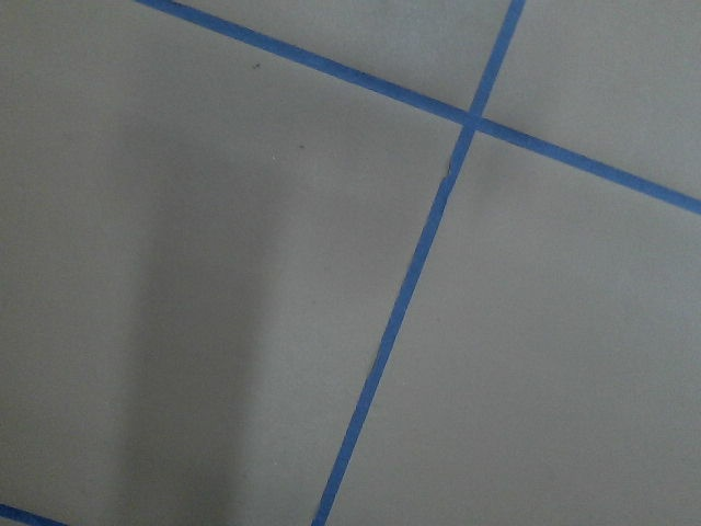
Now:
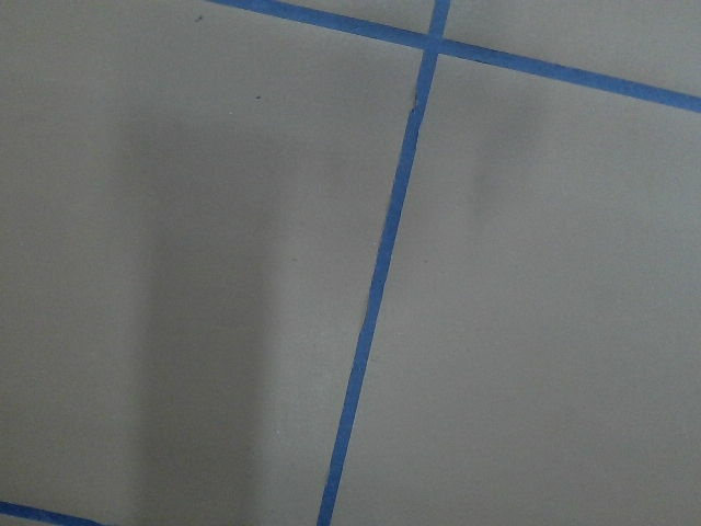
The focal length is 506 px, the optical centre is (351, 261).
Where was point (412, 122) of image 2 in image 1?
[442, 189]
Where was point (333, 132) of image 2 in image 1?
[368, 188]
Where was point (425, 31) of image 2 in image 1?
[466, 108]
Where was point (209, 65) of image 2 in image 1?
[260, 110]
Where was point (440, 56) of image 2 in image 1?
[477, 133]
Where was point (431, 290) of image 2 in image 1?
[438, 348]
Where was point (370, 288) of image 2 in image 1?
[382, 338]
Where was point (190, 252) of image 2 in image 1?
[215, 282]
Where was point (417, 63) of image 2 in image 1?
[455, 136]
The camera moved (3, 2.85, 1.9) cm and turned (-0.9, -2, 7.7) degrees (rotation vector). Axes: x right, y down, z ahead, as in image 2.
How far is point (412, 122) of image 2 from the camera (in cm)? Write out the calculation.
Match in image 1: (442, 189)
Lens distortion: small
Without the rotation = (442, 189) rotated by (0.9, 2, -7.7) degrees = (449, 168)
Shift in y = 168 − 122 = 46 px
Pixels from centre = 168 − 261 = -93 px
Depth = (focal length × move down − pixels from centre × move ahead) ÷ shift = (506 × 2.85 − (-93) × 1.9) ÷ 46 = (1442.1 − (-176.7)) ÷ 46 = 1618.8 ÷ 46 = 35.2 cm
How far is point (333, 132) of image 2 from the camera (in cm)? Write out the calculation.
Match in image 1: (368, 188)
Lens distortion: small
Without the rotation = (368, 188) rotated by (0.9, 2, -7.7) degrees = (375, 177)
Shift in y = 177 − 132 = 45 px
Pixels from centre = 177 − 261 = -84 px
Depth = (focal length × move down − pixels from centre × move ahead) ÷ shift = (506 × 2.85 − (-84) × 1.9) ÷ 45 = (1442.1 − (-159.6)) ÷ 45 = 1601.7 ÷ 45 = 35.6 cm
